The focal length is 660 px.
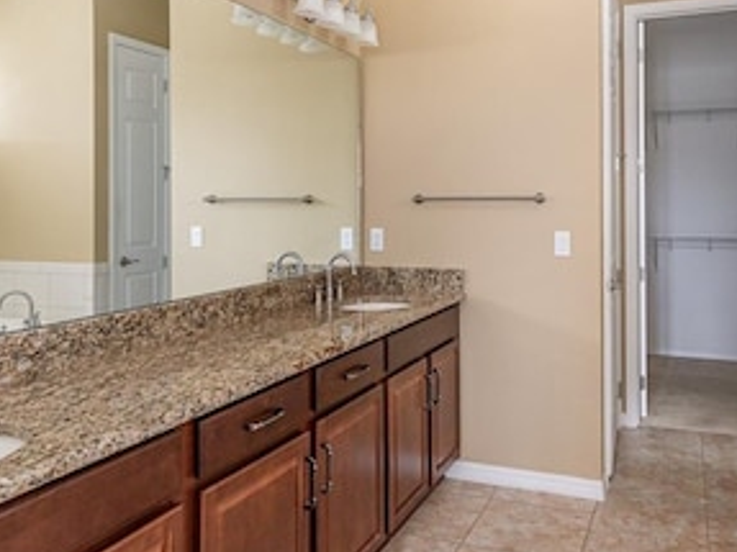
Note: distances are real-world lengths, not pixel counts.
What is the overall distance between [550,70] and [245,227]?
1457 millimetres

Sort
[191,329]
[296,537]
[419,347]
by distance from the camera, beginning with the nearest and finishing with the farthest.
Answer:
[296,537] < [191,329] < [419,347]

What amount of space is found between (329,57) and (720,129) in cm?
366

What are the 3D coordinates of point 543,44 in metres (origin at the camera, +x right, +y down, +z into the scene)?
(0.78, -1.02, 2.77)

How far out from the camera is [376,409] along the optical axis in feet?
7.49

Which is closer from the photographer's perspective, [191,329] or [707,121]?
[191,329]

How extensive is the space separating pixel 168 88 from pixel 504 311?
1689 millimetres

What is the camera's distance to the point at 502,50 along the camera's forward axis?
9.36 ft

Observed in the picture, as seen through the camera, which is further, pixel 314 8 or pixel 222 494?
pixel 314 8

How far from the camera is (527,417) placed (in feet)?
9.71

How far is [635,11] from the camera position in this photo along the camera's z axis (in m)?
3.50

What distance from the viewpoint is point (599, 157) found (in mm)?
2720

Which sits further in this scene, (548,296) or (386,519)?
(548,296)

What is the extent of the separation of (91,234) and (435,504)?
1792mm

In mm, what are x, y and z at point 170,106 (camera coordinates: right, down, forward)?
(-609, -544, 2124)

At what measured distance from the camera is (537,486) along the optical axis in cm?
296

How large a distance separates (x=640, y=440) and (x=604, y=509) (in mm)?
935

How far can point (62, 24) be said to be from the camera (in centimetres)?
178

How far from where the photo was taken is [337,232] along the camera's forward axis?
308cm

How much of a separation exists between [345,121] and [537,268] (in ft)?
3.66

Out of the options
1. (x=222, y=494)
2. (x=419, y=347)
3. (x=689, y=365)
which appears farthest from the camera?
(x=689, y=365)

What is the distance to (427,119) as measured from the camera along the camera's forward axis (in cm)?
303

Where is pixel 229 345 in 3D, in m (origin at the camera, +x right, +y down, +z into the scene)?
(-0.40, 0.20, 2.06)
